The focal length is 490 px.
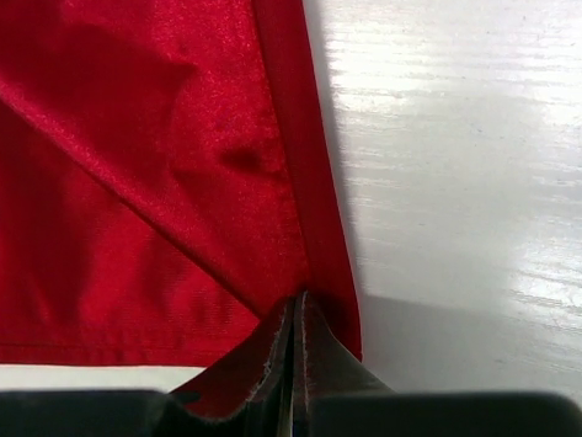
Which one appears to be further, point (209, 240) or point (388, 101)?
point (209, 240)

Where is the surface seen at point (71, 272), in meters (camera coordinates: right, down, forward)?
(-0.082, 0.020, 0.185)

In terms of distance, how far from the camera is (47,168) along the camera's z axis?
181 millimetres

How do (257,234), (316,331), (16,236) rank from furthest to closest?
(16,236), (257,234), (316,331)

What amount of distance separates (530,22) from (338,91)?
2.04 inches

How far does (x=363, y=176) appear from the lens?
141 mm

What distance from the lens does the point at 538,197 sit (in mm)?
126

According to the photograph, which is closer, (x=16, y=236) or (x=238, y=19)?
(x=238, y=19)

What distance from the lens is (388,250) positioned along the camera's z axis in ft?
0.47

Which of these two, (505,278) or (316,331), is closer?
(316,331)

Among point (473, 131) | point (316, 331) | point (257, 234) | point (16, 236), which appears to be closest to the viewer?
point (316, 331)

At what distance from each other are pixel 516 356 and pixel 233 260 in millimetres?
90

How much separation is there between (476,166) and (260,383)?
3.35 inches

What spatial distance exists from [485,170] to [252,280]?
7.8 centimetres

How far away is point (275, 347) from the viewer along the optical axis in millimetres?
99

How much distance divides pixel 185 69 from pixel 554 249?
0.392ft

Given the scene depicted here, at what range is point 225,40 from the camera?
0.15m

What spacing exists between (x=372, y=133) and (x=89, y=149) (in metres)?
0.10

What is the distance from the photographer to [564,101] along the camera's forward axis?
120 millimetres

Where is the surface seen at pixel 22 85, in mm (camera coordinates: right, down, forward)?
(-92, -45, 173)

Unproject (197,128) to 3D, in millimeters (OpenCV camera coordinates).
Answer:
(-29, -28, 155)

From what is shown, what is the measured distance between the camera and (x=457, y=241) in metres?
0.14

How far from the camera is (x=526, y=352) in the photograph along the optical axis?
0.434 ft
